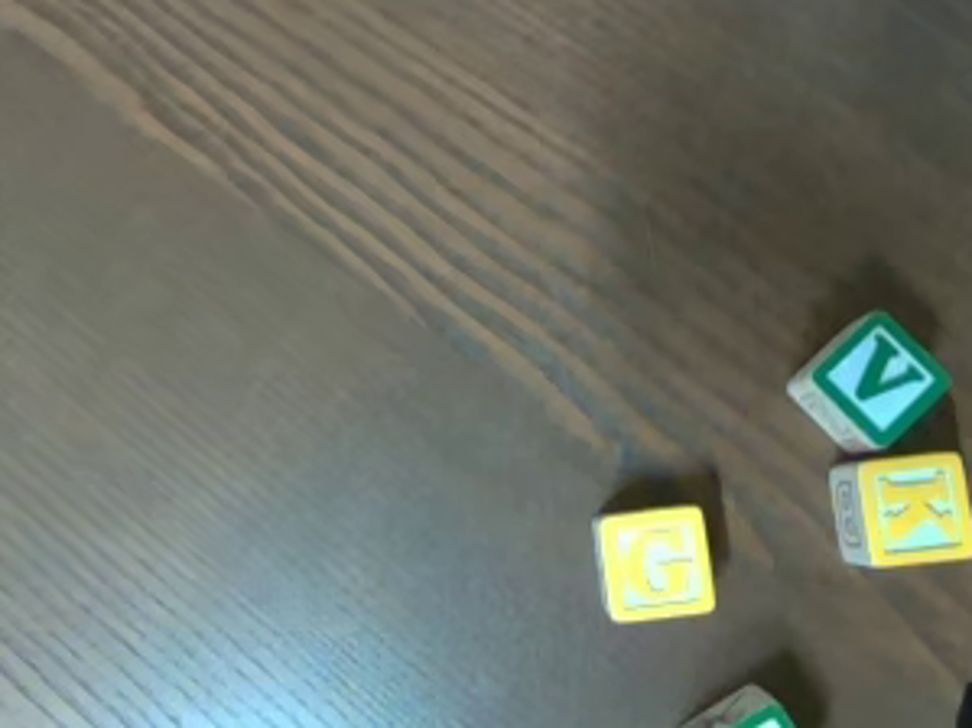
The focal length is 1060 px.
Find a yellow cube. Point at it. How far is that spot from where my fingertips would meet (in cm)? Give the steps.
Where the fingertips would meet: at (432, 707), depth ≈ 9.5 cm
Yellow cube: at (648, 544), depth ≈ 30.6 cm
Ahead = object depth − fingertip depth = 30.6 − 9.5 = 21.1 cm
Right of the fingertips ≈ 6.0 cm
Down from the fingertips ≈ 2.7 cm
Total distance = √(ahead² + right² + down²) = √(21.1² + 6.0² + 2.7²) = 22.1 cm
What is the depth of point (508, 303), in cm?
35.1
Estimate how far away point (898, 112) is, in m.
0.352
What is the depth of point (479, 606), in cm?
33.5
